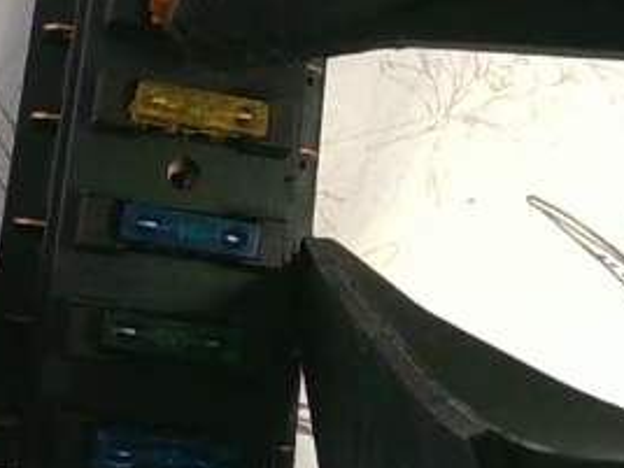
Less than 0.19 metres from the camera: is that where the point at column 224, row 3 is?
Answer:
Yes.
Less than 0.11 metres from the camera: is that where the point at column 571, row 140 is?
Answer:
No.
Less than 0.08 metres from the camera: is that where the point at column 234, row 383 is?
Answer:
No.
Less than 0.24 metres from the camera: is that where the point at column 222, row 119 is?
Answer:
Yes.
Less than 0.09 metres from the camera: is that where the point at column 555, row 143 is?
Answer:
No.
Less than 0.4 metres from the camera: is that where the point at column 452, row 275 is?
Answer:
Yes.
What depth does the camera see the point at column 43, row 273 at? Roughly is fine.
Answer:
About 0.13 metres.
How far is the point at column 555, row 143 located from the point at column 234, row 383? Roughly is fine.
Answer:
About 0.09 metres.
